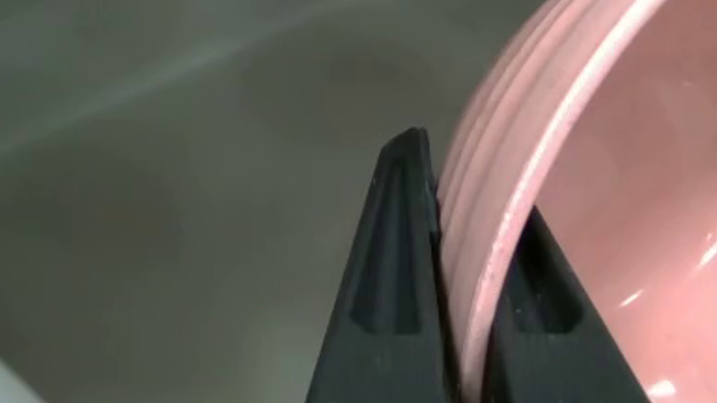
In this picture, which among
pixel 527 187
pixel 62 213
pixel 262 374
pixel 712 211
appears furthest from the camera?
pixel 62 213

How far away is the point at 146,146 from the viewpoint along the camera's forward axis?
1.801ft

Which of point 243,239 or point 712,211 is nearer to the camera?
point 712,211

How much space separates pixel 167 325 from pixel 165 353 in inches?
0.86

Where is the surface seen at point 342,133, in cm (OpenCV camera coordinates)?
(-1.2, -5.9, 53.8)

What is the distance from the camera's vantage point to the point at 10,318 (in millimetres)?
430

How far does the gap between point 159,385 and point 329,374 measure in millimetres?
337

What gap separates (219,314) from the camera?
1.364 ft

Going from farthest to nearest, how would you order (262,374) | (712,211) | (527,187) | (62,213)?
(62,213) → (262,374) → (712,211) → (527,187)

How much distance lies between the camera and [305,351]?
15.07 inches

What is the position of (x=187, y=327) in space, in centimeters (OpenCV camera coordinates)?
(-11.0, 8.2, 41.2)

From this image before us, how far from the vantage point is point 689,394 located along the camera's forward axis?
154 millimetres

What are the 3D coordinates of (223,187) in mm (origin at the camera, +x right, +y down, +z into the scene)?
(-108, -11, 509)

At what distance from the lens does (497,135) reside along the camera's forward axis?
0.300 ft

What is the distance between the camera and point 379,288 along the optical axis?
9.4 centimetres

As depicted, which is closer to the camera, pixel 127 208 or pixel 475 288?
pixel 475 288

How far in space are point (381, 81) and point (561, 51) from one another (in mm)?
503

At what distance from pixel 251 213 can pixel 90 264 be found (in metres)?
0.120

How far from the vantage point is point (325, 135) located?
53.9 cm

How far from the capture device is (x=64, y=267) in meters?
0.462

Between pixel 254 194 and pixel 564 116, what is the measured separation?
434 mm

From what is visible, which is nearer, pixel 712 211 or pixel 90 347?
pixel 712 211

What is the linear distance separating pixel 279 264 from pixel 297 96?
7.87 inches
